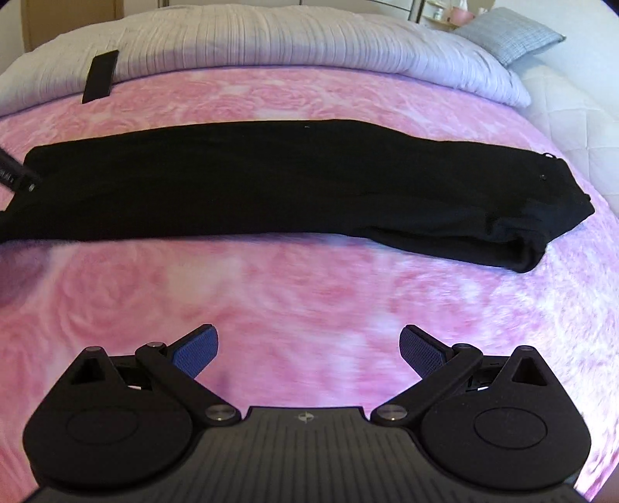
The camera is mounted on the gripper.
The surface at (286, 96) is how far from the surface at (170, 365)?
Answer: 48.3 cm.
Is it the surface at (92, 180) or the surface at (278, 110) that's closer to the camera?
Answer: The surface at (92, 180).
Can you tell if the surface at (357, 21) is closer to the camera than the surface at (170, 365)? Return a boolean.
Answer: False
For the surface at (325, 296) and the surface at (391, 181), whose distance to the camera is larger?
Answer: The surface at (391, 181).
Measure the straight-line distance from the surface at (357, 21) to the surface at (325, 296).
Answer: 79.4 cm.
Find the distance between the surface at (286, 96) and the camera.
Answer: 44.2 cm.
